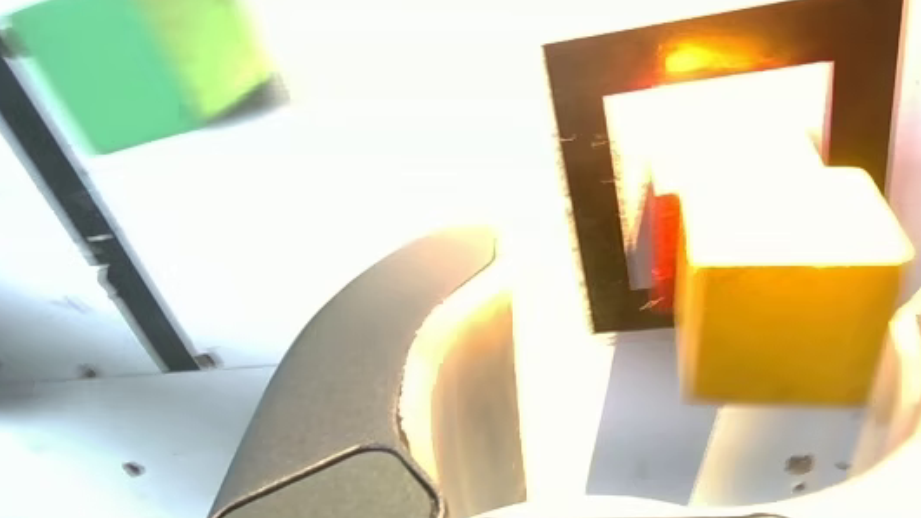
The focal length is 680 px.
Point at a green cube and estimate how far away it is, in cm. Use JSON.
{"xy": [148, 51], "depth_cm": 17.0}
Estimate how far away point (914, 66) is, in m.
0.184
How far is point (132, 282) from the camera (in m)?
0.271
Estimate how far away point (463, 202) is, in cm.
22.8
